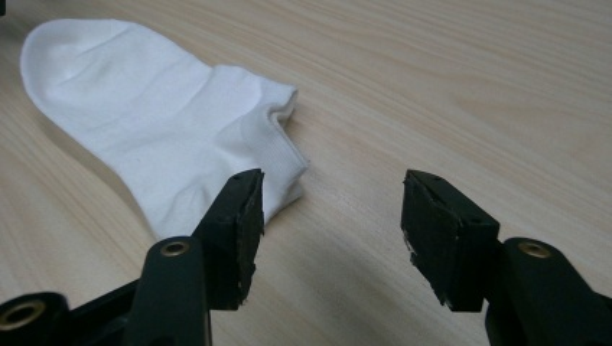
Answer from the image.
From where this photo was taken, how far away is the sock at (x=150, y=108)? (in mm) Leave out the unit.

170

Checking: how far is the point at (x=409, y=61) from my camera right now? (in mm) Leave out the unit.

189

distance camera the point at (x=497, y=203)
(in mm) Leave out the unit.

137

